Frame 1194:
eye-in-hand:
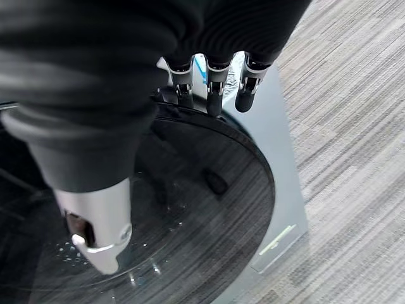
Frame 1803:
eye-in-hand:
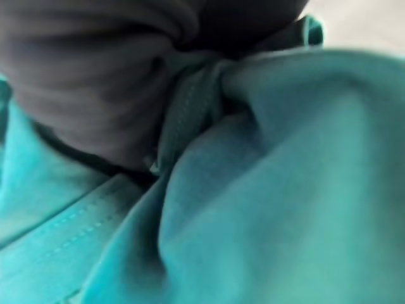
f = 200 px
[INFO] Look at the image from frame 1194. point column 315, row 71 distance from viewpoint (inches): 29.2
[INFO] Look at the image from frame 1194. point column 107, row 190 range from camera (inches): 2.6
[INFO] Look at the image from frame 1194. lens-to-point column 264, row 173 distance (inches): 8.9
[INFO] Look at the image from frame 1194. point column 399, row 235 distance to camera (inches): 17.7
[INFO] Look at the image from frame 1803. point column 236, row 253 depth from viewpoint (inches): 2.4
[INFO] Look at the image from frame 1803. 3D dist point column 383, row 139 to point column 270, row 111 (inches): 1.4
